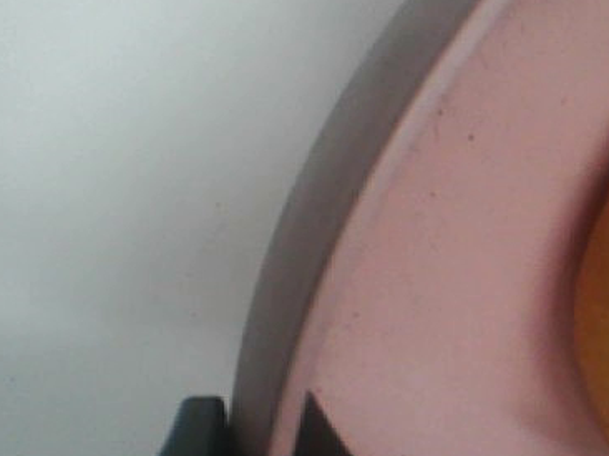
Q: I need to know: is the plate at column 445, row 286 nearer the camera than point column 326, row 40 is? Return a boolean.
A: True
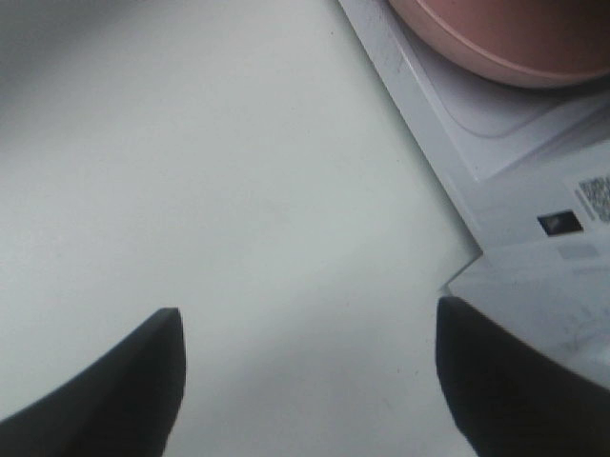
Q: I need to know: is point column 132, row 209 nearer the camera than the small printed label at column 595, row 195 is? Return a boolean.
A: False
